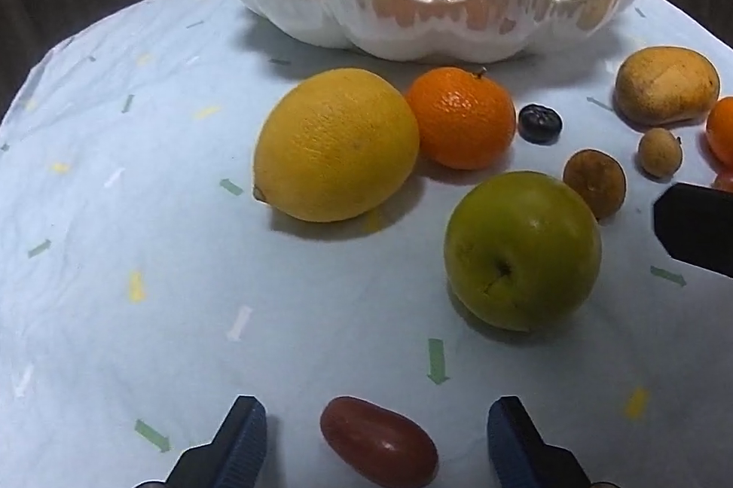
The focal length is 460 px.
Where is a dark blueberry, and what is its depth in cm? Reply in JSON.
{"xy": [539, 123], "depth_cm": 19.5}
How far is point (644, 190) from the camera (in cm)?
18.0
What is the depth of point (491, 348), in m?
0.143
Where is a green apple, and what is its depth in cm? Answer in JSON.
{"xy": [522, 239], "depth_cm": 11.9}
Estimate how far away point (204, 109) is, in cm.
23.1
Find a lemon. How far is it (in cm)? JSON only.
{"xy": [337, 143], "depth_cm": 14.4}
